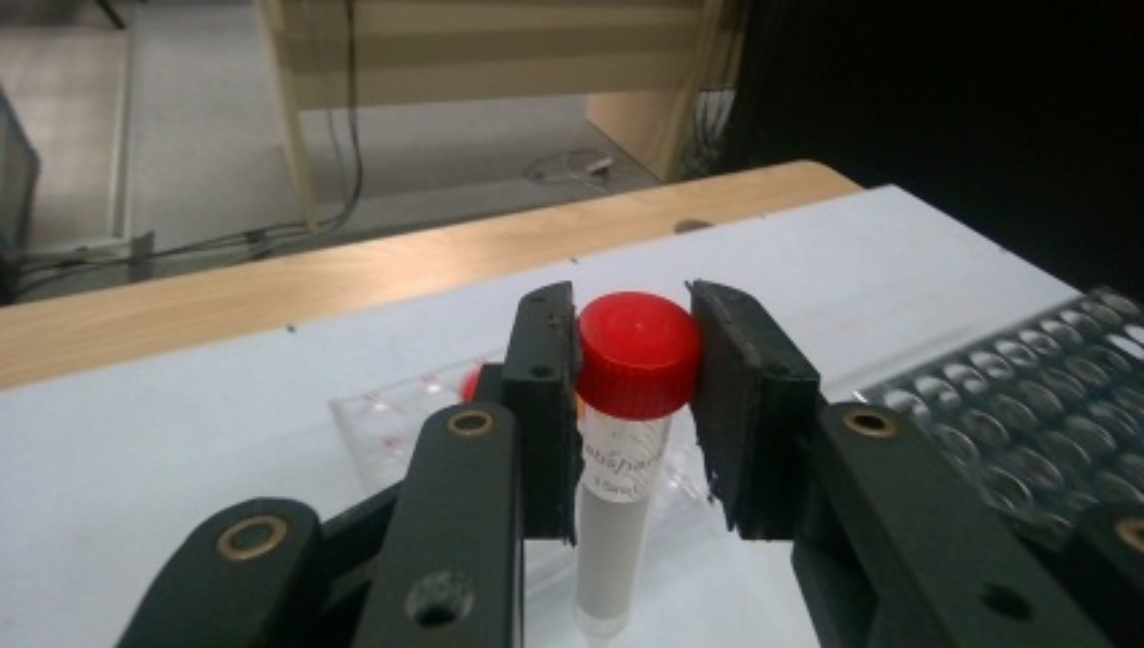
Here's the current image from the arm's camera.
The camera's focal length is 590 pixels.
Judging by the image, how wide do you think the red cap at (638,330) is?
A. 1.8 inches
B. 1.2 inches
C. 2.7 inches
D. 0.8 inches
D
